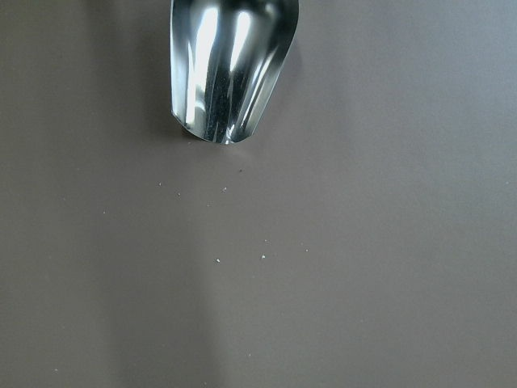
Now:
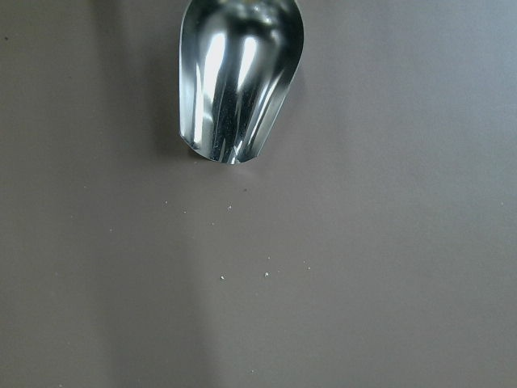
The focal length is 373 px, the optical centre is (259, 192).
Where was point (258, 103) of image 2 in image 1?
[252, 81]
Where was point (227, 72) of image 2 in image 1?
[220, 48]
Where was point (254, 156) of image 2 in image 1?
[248, 135]
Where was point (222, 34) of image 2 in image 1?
[215, 8]
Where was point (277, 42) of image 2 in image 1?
[272, 16]
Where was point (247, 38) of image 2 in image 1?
[241, 12]
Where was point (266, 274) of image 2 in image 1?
[263, 256]
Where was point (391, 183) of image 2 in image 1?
[391, 163]
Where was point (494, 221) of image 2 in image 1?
[499, 201]
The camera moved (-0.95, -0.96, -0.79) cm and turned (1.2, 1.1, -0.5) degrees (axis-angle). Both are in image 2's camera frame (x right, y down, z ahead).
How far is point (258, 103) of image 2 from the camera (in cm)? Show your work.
Match in image 1: (252, 81)
Lens distortion: small
Without the rotation = (252, 81) rotated by (-1.2, -1.1, 0.5) degrees = (246, 89)
Shift in y = 89 - 103 = -14 px
Pixels from centre = 89 - 192 = -103 px
Depth = (focal length * move down - pixels from centre * move ahead) / shift = (373 * (-0.96) - (-103) * (-0.79)) / (-14) = (-358.08 - 81.37) / (-14) = -439.45 / (-14) = 31.4 cm
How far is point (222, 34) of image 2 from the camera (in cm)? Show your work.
Match in image 1: (215, 8)
Lens distortion: small
Without the rotation = (215, 8) rotated by (-1.2, -1.1, 0.5) degrees = (210, 17)
Shift in y = 17 - 34 = -17 px
Pixels from centre = 17 - 192 = -175 px
Depth = (focal length * move down - pixels from centre * move ahead) / shift = (373 * (-0.96) - (-175) * (-0.79)) / (-17) = (-358.08 - 138.25) / (-17) = -496.33 / (-17) = 29.2 cm
